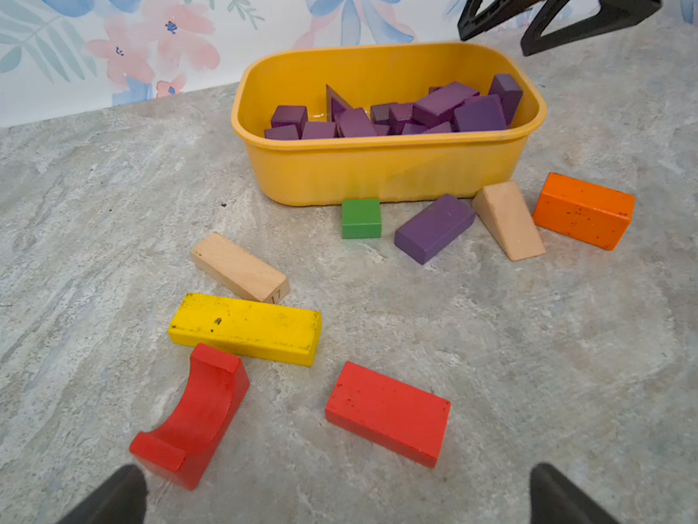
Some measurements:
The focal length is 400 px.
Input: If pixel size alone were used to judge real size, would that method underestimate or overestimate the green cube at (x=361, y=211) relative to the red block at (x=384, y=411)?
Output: underestimate
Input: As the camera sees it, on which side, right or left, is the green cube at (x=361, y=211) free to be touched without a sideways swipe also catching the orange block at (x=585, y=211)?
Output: left
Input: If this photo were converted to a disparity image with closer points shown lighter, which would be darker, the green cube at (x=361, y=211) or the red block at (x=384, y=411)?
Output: the green cube
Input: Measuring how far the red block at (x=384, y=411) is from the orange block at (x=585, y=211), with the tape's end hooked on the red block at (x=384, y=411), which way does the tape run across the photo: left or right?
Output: right
